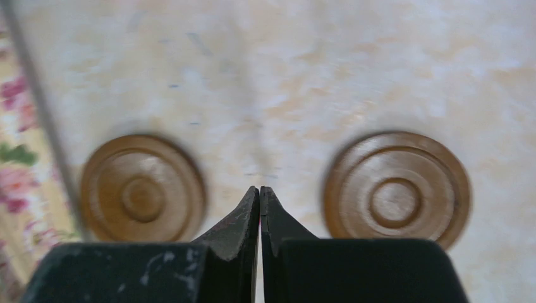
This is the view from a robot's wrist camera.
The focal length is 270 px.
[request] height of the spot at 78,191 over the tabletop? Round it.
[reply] 0 centimetres
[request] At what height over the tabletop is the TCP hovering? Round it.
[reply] 7 centimetres
